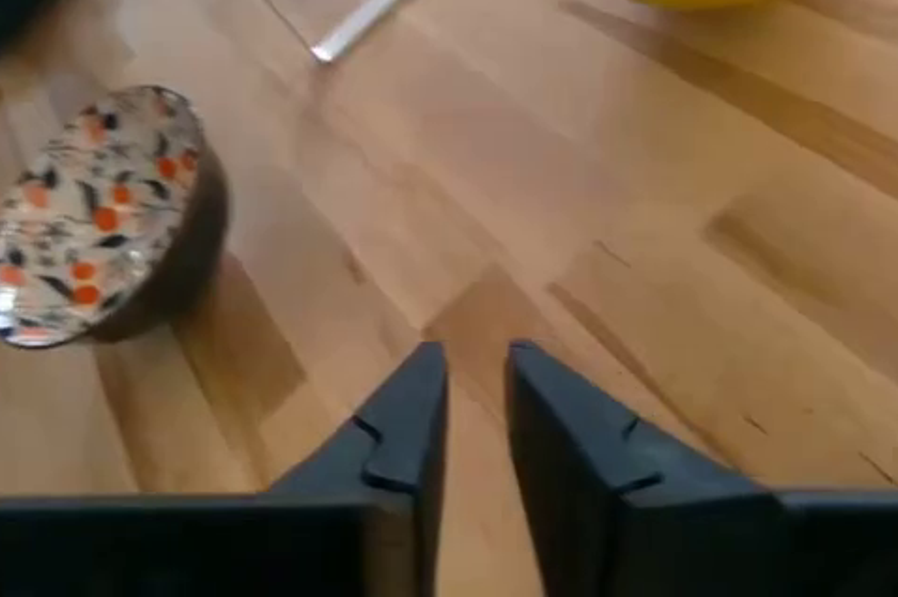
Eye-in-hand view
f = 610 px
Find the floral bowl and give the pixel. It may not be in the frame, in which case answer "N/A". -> x=92, y=220
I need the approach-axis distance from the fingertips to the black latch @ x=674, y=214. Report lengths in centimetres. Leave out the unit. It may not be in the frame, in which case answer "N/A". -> N/A
